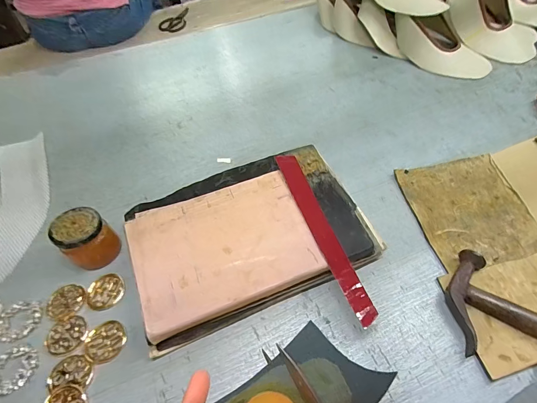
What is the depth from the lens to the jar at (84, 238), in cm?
42.7
